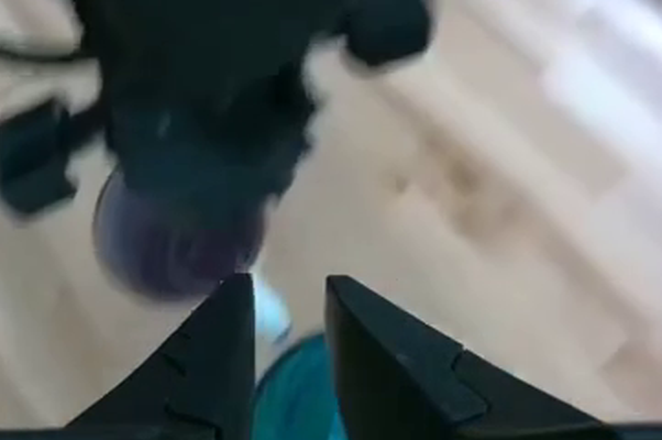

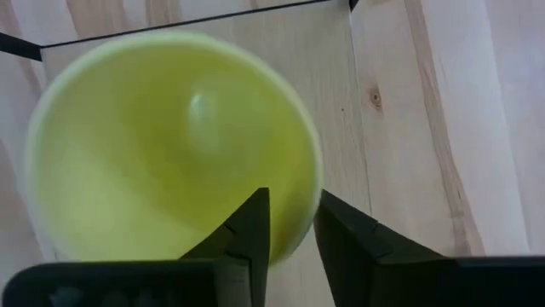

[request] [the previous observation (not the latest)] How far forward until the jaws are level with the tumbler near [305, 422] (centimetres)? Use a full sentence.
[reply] The gripper's remaining advance to be level with the tumbler near [305, 422] is 19 cm.
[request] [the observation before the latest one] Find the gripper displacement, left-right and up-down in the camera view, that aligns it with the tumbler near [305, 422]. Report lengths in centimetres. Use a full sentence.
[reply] In the plane normal to the approach direction, the tool must move to align with the tumbler near [305, 422] by 2 cm to the right and 20 cm down.
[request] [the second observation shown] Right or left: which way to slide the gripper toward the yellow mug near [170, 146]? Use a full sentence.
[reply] Relative to the end effector, the yellow mug near [170, 146] falls on the left.
